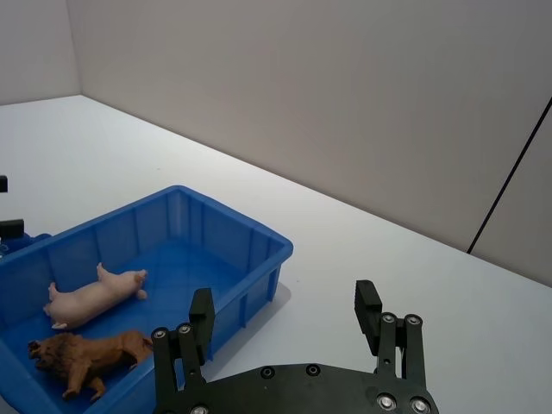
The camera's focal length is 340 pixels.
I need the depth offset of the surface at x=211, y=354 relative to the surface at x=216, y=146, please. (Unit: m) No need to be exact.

approx. -0.40m

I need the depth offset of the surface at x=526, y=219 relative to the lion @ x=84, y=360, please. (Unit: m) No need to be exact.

approx. 0.19m

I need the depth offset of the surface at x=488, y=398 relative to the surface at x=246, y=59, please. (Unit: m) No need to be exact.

approx. -0.28m

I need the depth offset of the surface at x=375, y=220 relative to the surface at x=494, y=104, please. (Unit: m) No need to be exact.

approx. 0.13m

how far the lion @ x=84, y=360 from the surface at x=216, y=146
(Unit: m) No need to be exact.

approx. 0.51m

